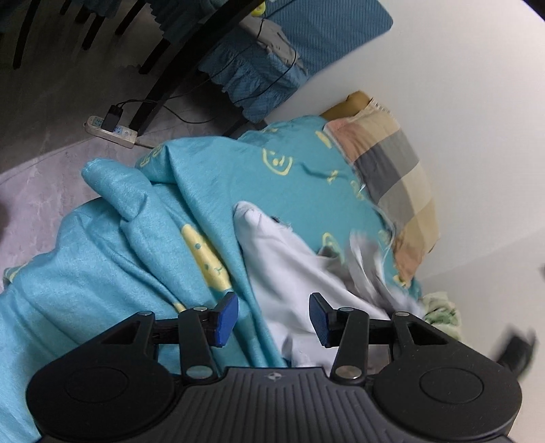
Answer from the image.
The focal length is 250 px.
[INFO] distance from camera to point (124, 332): 79 mm.
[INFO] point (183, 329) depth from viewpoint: 82 mm.
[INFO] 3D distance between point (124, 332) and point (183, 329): 24 mm.
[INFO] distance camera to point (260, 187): 363 mm.
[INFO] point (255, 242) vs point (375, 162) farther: Point (375, 162).
